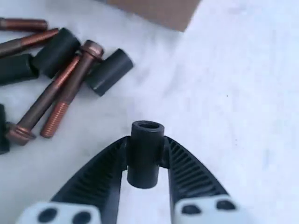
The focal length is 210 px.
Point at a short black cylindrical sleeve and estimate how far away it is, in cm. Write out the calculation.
Pixel: (146, 154)
Edge pixels: (139, 188), (150, 121)
Size in the image = √((150 − 139)² + (188 − 121)²) = 68 px
Physical size ≈ 4.0 cm
Depth = focal length × physical size ÷ size in the image = 210 × 4.0 ÷ 68 = 12.4 cm
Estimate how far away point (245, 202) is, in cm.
15.9
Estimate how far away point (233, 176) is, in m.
0.16
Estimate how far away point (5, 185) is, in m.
0.15
